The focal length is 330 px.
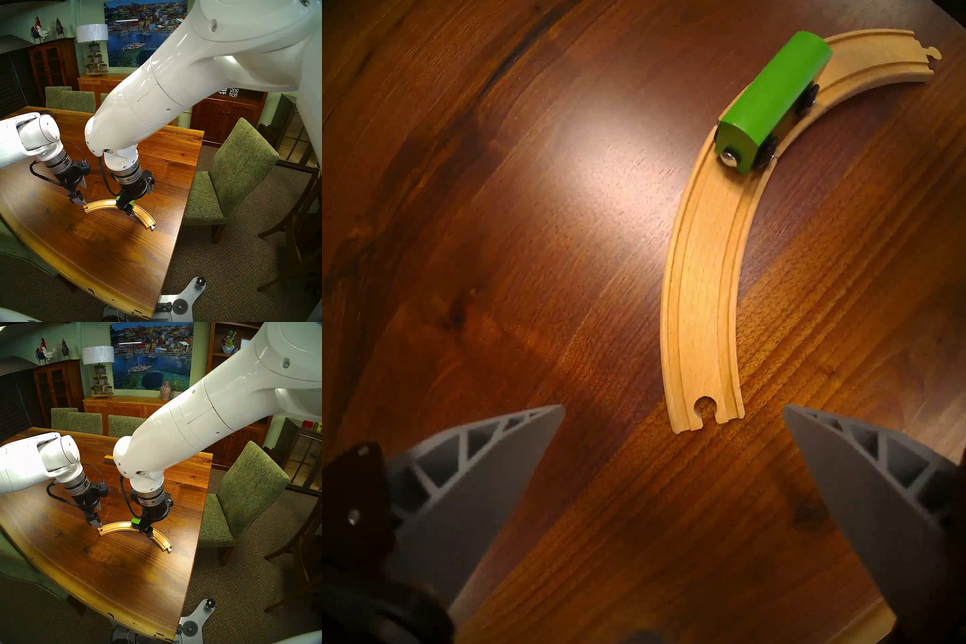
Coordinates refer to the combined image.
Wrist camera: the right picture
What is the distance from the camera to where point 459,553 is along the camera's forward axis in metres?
0.065

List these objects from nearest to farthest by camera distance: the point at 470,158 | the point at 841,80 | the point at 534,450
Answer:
the point at 534,450 → the point at 841,80 → the point at 470,158

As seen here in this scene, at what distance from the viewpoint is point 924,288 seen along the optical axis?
0.164 metres

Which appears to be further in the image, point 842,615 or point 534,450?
point 842,615

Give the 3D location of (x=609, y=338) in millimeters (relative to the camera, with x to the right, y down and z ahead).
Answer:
(-20, 10, 185)

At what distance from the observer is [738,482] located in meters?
0.178

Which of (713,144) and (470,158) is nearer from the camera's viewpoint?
(713,144)

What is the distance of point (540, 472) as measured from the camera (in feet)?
0.627

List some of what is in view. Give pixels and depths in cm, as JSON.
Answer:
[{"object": "worktop", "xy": [477, 268], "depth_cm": 19.5}, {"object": "train", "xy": [772, 103], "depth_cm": 13.0}]

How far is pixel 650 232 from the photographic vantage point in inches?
7.18

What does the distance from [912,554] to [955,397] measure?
0.181 metres

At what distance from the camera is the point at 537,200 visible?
0.190 metres

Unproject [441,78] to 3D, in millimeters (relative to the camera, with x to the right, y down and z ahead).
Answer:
(-148, -173, 199)

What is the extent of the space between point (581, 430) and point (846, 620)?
22.8 centimetres

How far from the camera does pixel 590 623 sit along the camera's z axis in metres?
0.189

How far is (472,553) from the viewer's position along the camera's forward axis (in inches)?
2.75

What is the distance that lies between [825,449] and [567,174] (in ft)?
0.615

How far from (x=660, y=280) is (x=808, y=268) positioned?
84 millimetres
